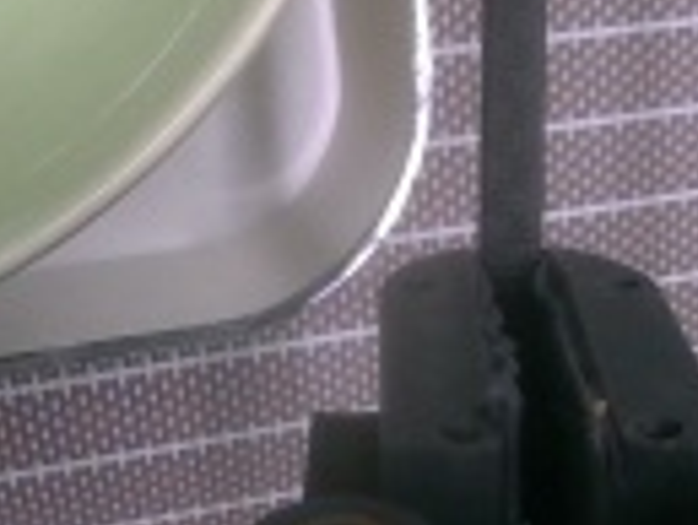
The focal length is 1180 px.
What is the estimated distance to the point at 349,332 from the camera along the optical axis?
6.78 inches

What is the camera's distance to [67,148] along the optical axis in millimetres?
101

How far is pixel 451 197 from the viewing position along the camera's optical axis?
0.559 feet

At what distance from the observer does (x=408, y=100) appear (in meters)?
0.152

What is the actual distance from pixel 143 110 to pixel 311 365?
82 millimetres

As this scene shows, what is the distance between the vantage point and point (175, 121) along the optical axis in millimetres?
93

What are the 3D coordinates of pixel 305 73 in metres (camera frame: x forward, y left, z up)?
(0.161, 0.006, 0.026)

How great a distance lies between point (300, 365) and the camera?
0.563 feet

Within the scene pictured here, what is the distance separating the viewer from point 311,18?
0.160 m

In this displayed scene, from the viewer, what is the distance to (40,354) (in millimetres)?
148

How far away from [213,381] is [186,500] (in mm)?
20

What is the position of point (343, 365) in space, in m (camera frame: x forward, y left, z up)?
(0.174, 0.001, -0.015)

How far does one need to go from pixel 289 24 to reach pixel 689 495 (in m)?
0.102

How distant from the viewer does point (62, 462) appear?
0.168 meters

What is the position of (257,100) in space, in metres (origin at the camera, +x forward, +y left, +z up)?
(0.161, 0.012, 0.022)
